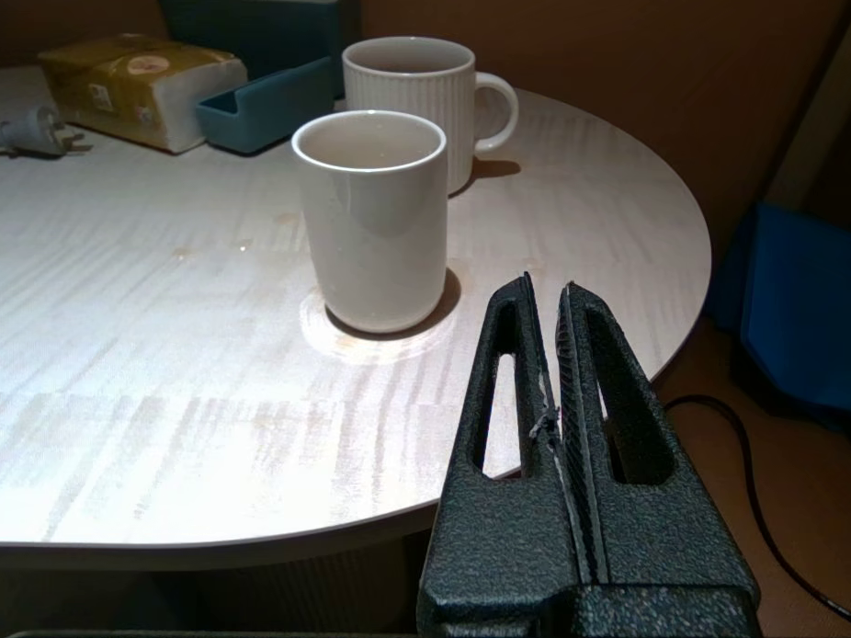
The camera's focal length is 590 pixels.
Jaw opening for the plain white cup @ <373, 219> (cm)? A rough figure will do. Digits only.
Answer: 7
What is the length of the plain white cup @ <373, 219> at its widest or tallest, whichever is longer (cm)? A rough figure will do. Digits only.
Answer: 11
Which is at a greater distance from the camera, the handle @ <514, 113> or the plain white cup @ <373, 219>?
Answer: handle
